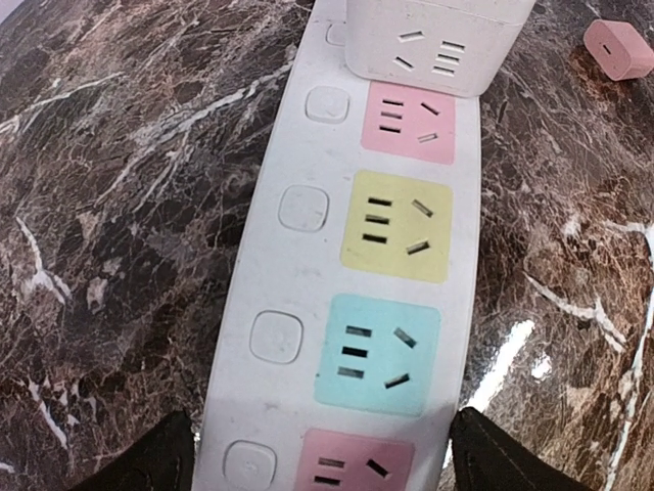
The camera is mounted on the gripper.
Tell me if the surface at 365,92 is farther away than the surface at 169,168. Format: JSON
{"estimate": false}
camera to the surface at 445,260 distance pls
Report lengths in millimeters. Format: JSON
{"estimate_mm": 104}
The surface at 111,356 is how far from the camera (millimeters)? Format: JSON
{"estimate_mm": 131}
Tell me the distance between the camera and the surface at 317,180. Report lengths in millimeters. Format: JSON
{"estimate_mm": 113}
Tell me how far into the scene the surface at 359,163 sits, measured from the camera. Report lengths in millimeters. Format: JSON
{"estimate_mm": 114}
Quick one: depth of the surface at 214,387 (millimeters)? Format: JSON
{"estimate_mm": 96}
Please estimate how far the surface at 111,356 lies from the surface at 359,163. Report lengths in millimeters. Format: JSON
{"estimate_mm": 130}
